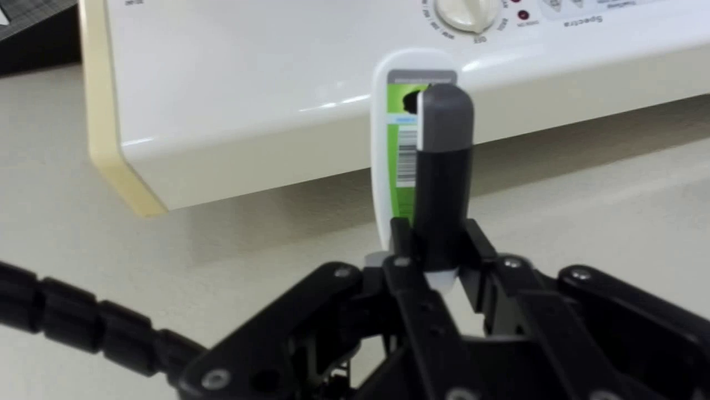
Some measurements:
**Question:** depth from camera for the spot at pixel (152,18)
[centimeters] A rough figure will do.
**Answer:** The spot at pixel (152,18) is at a depth of 31 centimeters.

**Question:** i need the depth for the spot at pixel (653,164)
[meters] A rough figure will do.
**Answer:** The range from the camera to the spot at pixel (653,164) is 0.50 meters.

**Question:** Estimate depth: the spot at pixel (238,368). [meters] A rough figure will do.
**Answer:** The estimated depth of the spot at pixel (238,368) from the camera is 0.08 meters.

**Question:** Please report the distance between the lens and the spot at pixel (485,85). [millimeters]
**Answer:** The estimated depth of the spot at pixel (485,85) from the camera is 313 millimeters.

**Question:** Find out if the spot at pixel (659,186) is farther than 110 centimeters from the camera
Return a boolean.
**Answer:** false

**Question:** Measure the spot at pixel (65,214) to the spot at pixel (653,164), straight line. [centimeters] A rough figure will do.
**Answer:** distance from the spot at pixel (65,214) to the spot at pixel (653,164) is roughly 73 centimeters

